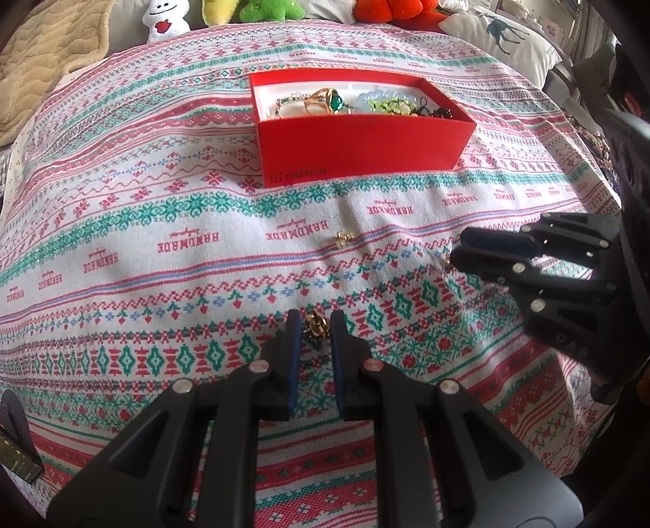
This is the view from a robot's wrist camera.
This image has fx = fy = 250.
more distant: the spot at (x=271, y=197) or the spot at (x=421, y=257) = The spot at (x=271, y=197).
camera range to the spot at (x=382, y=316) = 13.5 centimeters.
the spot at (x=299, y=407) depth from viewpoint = 9.7 centimeters.
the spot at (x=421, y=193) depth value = 18.3 centimeters.
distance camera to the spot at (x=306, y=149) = 15.1 centimeters.
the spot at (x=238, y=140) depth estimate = 19.2 centimeters.
